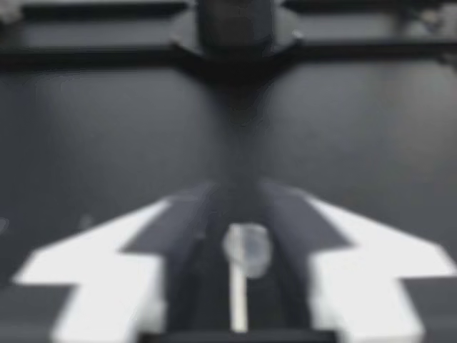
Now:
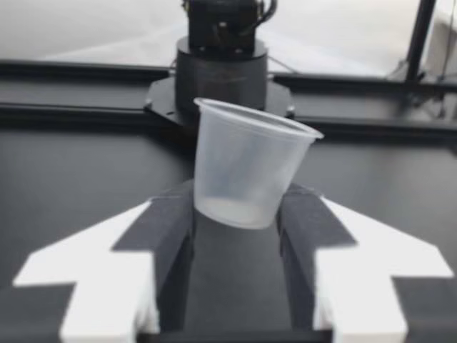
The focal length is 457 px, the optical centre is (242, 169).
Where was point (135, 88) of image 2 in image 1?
[160, 22]
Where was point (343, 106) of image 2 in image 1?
[348, 24]
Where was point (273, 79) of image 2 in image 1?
[283, 1]
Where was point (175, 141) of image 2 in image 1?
[202, 72]
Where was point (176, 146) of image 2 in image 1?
[203, 77]
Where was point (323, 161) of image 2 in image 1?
[328, 81]
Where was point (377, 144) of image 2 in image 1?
[375, 61]
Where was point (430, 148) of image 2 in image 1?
[422, 61]
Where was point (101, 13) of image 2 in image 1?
out of view
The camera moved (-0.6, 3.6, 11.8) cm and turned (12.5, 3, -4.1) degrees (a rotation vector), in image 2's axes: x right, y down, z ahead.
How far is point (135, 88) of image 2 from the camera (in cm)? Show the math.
In image 1: (160, 22)
Lens distortion: small
With the camera's turn undone = (160, 22) rotated by (-12.5, -3, 4.1) degrees = (146, 119)
Disparity in y = 119 - 88 = 31 px
Pixels from centre = 119 - 169 = -50 px
Depth = (focal length * move down - pixels from centre * move ahead) / disparity = (457 * 3.6 - (-50) * 11.8) / 31 = (1645.2 - (-590)) / 31 = 2235.2 / 31 = 72.1 cm
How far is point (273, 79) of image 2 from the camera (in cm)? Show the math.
In image 1: (283, 1)
Lens distortion: small
With the camera's turn undone = (283, 1) rotated by (-12.5, -3, 4.1) degrees = (265, 110)
Disparity in y = 110 - 79 = 31 px
Pixels from centre = 110 - 169 = -59 px
Depth = (focal length * move down - pixels from centre * move ahead) / disparity = (457 * 3.6 - (-59) * 11.8) / 31 = (1645.2 - (-696.2)) / 31 = 2341.4 / 31 = 75.5 cm
